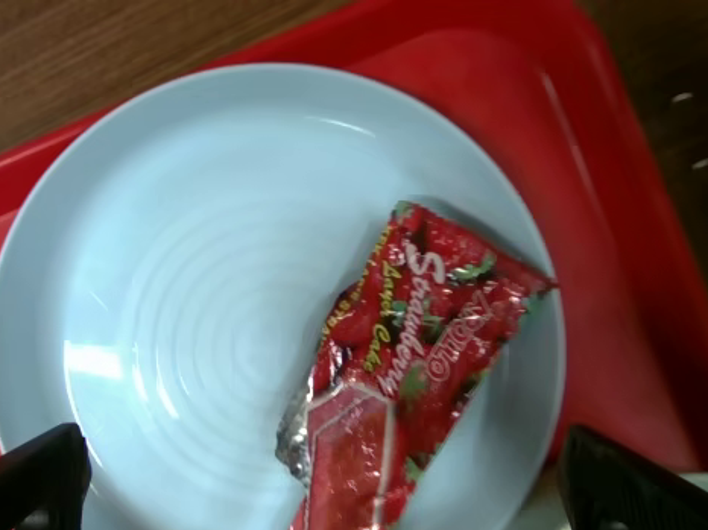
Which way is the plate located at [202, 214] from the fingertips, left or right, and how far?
From here, 4.3 centimetres to the left.

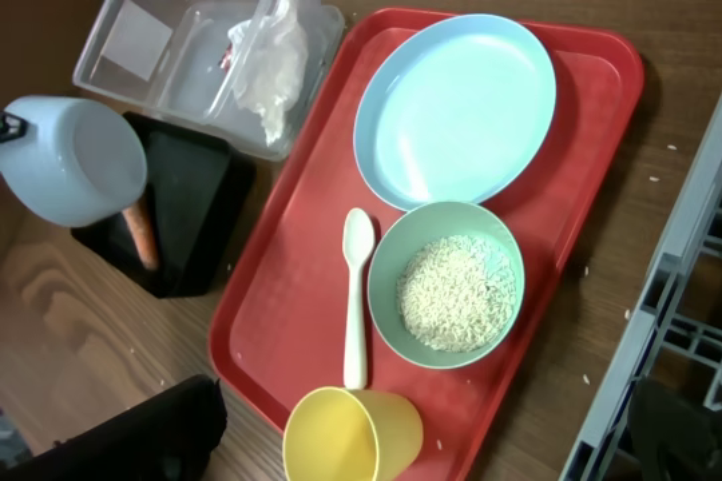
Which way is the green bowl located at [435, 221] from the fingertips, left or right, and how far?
From here, 0.8 centimetres to the right.

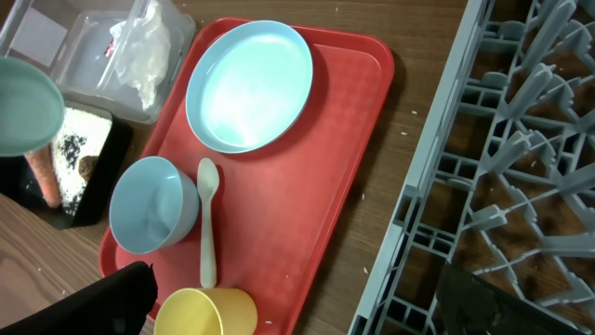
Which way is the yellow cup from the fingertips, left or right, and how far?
From here, 10.9 centimetres to the left.

